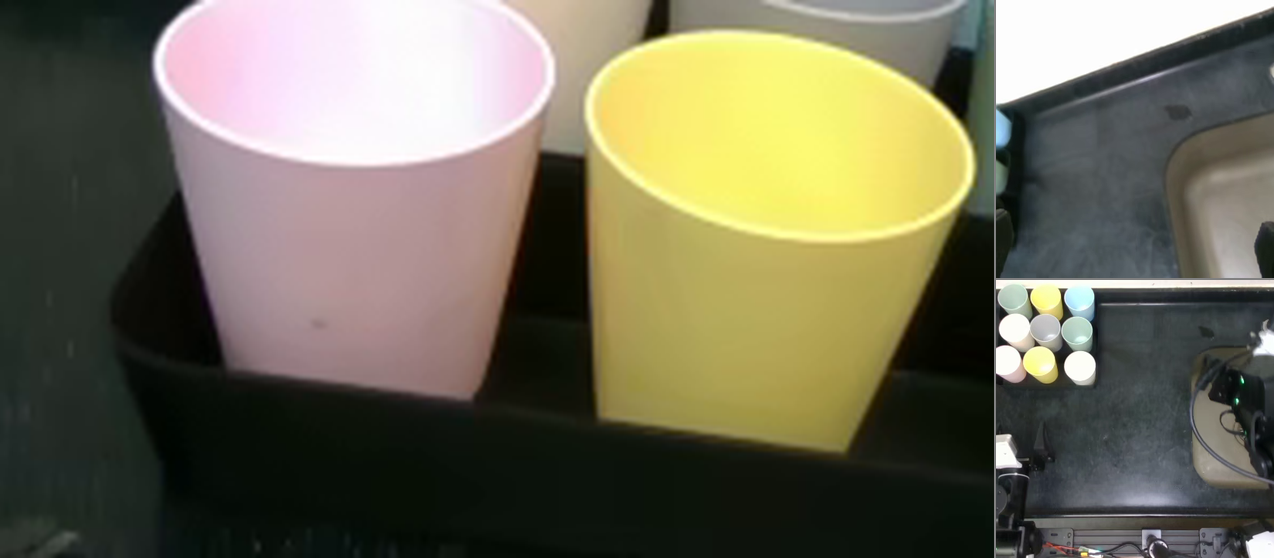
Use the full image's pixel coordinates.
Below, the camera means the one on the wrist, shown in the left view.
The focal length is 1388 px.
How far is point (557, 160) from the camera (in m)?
0.326
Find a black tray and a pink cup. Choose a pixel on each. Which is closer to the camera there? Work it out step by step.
Black tray: at (757, 530), depth ≈ 27.6 cm
Pink cup: at (359, 177), depth ≈ 24.1 cm
Depths: 24.1 < 27.6
Closer: pink cup
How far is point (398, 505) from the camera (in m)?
0.279
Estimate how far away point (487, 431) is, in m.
0.263
